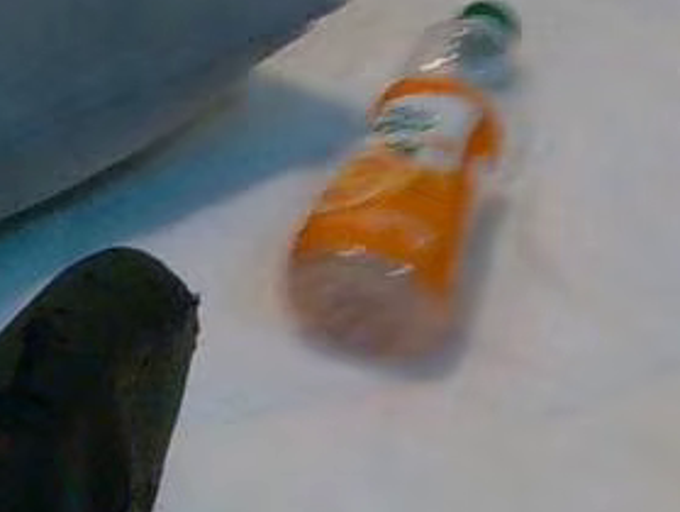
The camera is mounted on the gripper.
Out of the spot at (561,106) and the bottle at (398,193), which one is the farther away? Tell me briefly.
The spot at (561,106) lies farther out.
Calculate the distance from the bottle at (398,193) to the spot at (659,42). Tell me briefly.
Roughly 21.6 cm.
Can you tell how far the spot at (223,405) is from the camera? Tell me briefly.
Approximately 33.2 cm.
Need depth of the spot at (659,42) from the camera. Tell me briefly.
The spot at (659,42) sits about 47.2 cm away.
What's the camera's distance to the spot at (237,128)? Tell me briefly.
43.0 cm or so.
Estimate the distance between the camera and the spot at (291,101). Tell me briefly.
Maybe 44.5 cm.
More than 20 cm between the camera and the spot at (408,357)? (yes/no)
Yes.
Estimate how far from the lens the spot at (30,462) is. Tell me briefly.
7.1 cm, roughly.
